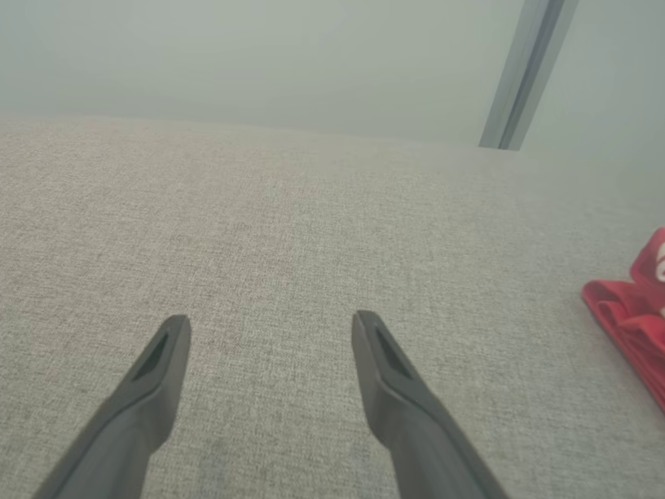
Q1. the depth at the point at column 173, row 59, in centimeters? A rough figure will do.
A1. 65 cm

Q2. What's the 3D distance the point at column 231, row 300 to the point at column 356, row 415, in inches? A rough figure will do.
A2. 3 in

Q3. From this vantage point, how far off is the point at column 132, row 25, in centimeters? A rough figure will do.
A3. 62 cm

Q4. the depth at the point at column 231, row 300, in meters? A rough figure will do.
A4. 0.17 m

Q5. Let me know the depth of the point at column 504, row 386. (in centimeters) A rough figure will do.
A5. 16 cm

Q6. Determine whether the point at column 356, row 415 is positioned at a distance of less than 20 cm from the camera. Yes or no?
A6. yes

